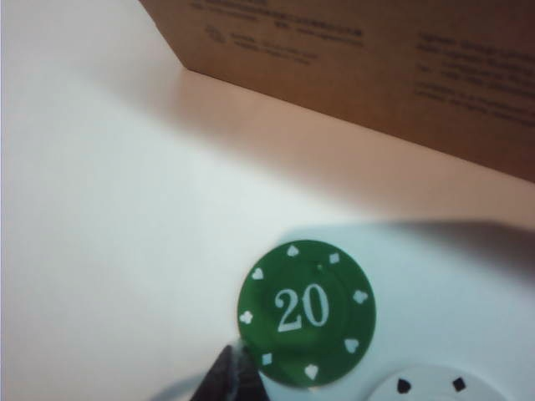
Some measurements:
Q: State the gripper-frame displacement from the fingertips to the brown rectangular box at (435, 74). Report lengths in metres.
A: right 0.044, then up 0.061, then forward 0.025
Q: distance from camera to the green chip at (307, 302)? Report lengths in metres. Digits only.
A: 0.106
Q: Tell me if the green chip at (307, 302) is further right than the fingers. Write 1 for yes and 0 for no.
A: 1
